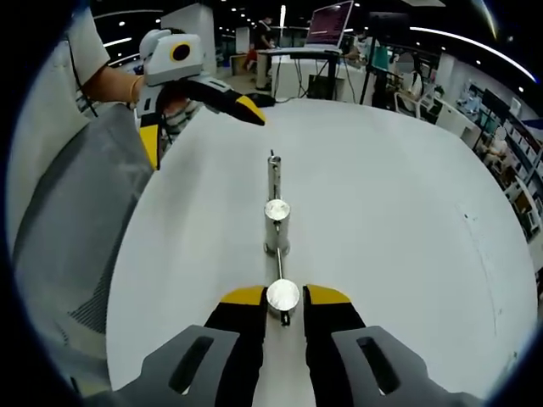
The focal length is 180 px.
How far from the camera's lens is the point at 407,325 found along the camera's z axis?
120mm

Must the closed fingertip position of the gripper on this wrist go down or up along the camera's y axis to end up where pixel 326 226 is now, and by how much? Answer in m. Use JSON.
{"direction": "up", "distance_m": 0.040}

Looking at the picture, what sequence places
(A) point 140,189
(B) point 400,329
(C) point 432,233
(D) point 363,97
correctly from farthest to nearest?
1. (D) point 363,97
2. (A) point 140,189
3. (C) point 432,233
4. (B) point 400,329

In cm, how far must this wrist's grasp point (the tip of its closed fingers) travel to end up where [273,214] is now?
5.8

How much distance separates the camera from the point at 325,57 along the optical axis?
509 millimetres

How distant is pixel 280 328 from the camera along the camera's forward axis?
132 mm

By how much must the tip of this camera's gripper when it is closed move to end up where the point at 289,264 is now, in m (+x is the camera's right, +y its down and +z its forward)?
(0.006, -0.005, 0.047)

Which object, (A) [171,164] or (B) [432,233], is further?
(A) [171,164]

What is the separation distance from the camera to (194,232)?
0.630ft

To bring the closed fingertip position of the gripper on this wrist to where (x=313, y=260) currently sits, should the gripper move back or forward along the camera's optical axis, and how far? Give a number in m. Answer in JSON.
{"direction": "forward", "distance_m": 0.049}

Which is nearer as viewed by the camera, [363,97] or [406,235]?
[406,235]

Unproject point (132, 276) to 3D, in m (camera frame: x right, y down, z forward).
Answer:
(-0.175, 0.083, 0.148)

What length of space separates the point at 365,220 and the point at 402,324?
0.13 metres

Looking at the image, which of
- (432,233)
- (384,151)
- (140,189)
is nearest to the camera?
(432,233)

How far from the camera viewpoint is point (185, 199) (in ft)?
0.74

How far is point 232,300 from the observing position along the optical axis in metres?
0.08

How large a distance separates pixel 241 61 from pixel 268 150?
5.00m

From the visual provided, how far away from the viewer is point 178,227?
0.642 feet

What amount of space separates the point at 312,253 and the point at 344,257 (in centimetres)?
3.5

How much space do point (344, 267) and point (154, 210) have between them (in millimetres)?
253

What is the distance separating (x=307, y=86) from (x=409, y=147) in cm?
176.5

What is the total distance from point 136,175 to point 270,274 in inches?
11.79

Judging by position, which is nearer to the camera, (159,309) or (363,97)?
(159,309)

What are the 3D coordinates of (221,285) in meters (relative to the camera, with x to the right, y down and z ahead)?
(-0.056, 0.075, 0.156)

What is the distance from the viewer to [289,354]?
0.12 metres

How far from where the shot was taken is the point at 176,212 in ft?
0.69

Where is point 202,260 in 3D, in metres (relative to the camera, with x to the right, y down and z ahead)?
(-0.082, 0.056, 0.171)
